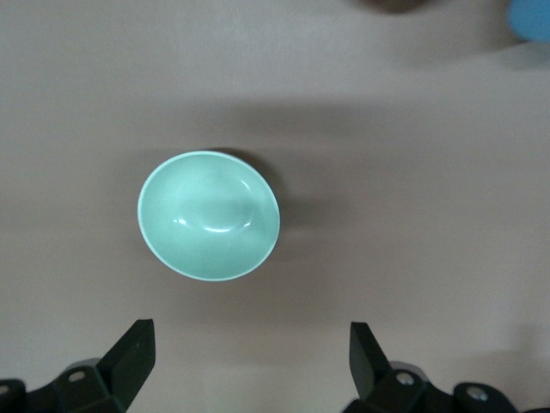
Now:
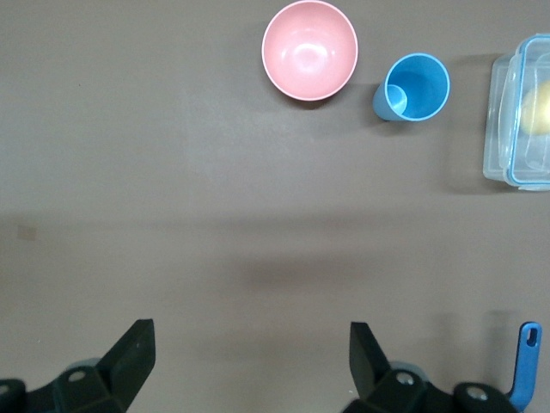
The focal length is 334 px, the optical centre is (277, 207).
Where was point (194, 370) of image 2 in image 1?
[198, 374]
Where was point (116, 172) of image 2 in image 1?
[65, 113]
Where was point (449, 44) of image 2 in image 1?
out of view
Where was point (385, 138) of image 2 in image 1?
[513, 74]
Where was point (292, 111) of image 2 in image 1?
[364, 16]
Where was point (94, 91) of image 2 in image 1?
out of view
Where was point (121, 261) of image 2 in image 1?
[89, 244]
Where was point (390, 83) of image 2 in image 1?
out of view
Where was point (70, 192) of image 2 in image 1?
out of view
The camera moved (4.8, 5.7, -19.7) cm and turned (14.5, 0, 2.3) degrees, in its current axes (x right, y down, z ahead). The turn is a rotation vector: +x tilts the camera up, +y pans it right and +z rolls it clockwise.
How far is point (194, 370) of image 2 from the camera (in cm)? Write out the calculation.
Match in image 1: (198, 374)
Lens distortion: small
Without the rotation = (198, 374) rotated by (-14.5, 0, -2.3) degrees = (193, 502)
Disparity in y = 502 − 370 = 132 px
Pixels from centre = 502 − 207 = 295 px
Depth = (focal length × move down − pixels from centre × move ahead) ÷ disparity = (334 × 5.7 − 295 × (-19.7)) ÷ 132 = (1903.8 − (-5811.5)) ÷ 132 = 7715.3 ÷ 132 = 58.4 cm
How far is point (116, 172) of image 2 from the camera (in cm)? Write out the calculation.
Match in image 1: (65, 113)
Lens distortion: small
Without the rotation = (65, 113) rotated by (-14.5, 0, -2.3) degrees = (70, 208)
Disparity in x = 70 − 116 = -46 px
Pixels from centre = 70 − 277 = -207 px
Depth = (focal length × move right − pixels from centre × move ahead) ÷ disparity = (334 × 4.8 − (-207) × (-19.7)) ÷ (-46) = (1603.2 − 4077.9) ÷ (-46) = -2474.7 ÷ (-46) = 53.8 cm
